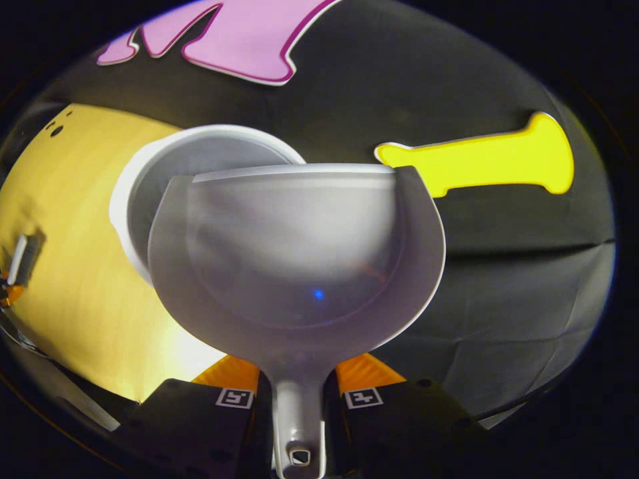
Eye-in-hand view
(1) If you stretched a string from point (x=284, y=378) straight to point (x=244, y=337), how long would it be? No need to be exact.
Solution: 5 centimetres
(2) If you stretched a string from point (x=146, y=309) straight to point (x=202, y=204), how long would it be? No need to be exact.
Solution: 32 centimetres
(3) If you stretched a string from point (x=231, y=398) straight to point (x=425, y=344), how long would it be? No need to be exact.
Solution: 71 centimetres
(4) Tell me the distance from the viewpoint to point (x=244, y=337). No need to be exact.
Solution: 12 centimetres
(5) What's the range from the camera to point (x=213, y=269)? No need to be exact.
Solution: 15 centimetres
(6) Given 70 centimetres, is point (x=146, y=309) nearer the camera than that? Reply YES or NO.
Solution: YES
